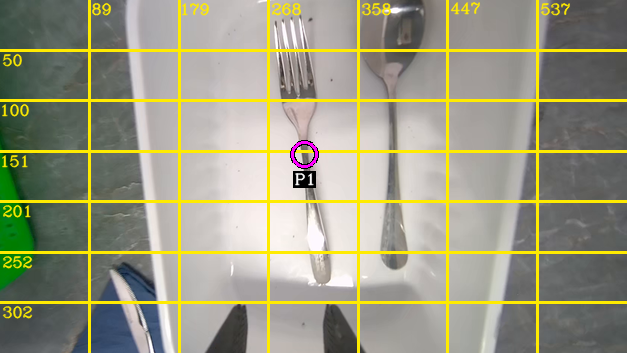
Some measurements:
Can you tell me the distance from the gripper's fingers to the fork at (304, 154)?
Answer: about 0.102m
